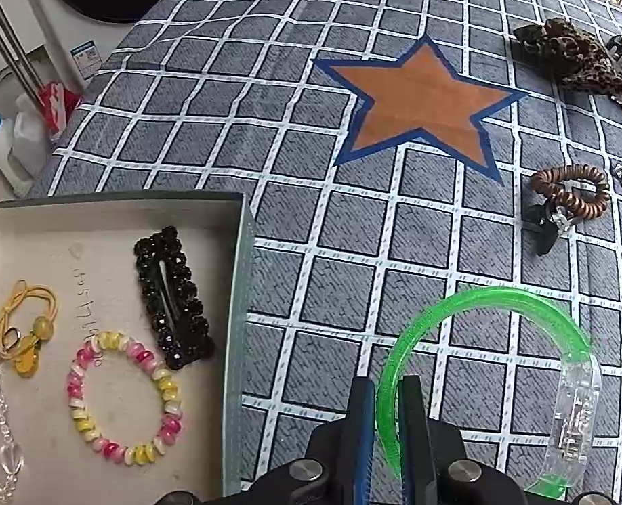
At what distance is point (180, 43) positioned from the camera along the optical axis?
311mm

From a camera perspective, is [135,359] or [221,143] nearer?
[135,359]

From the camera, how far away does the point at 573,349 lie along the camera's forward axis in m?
0.12

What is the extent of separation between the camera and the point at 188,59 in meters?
0.31

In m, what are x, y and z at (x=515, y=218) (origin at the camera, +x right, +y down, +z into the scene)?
(0.127, -0.023, 0.239)

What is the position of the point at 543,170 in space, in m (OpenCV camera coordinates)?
(0.153, -0.058, 0.247)

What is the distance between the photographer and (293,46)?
12.08 inches

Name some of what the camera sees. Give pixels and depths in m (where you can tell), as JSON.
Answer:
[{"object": "pink-and-yellow bead bracelet", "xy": [126, 398]}, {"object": "translucent green bangle", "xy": [485, 301]}, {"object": "black rhinestone clip", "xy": [173, 296], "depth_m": 0.215}]

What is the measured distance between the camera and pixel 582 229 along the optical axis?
234mm

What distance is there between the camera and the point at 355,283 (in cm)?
22.5

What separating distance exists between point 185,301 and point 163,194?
58 mm

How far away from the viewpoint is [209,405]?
198 mm

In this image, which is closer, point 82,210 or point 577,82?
point 82,210

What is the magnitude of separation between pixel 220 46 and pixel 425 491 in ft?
1.11

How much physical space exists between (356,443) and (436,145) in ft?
0.73

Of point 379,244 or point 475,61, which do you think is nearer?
point 379,244

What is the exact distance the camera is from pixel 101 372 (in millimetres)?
205

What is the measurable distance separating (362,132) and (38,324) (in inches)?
9.36
